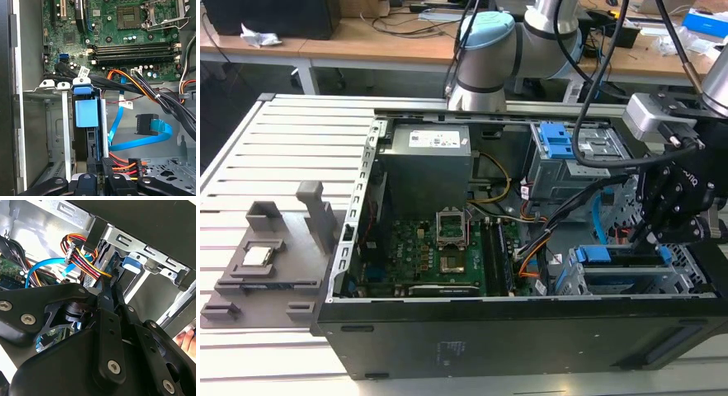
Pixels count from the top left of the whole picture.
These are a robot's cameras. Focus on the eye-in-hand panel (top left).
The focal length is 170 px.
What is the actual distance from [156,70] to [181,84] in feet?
0.154

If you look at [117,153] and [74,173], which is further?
[117,153]

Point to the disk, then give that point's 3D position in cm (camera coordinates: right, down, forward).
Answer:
(83,113), at (-1.4, 1.5, 16.4)

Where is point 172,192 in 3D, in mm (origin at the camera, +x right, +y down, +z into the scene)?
(42, 54, 99)

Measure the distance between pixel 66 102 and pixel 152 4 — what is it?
0.255 m

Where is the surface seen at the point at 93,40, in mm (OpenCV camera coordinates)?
(-8, -104, 310)

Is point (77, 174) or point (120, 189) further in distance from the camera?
point (77, 174)

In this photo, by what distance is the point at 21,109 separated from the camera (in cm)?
15.3

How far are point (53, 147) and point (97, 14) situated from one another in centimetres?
25.7

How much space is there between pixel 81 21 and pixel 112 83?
102 millimetres

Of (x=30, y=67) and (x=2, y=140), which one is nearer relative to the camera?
(x=2, y=140)

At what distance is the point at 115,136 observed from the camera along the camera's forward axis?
319 mm

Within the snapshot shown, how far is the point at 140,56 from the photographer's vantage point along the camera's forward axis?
300 millimetres

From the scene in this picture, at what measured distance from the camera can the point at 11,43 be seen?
0.500 ft

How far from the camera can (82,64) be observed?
30.6cm

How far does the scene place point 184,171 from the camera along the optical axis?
271 millimetres

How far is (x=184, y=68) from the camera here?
0.303 meters

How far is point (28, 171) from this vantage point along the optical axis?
0.201 meters
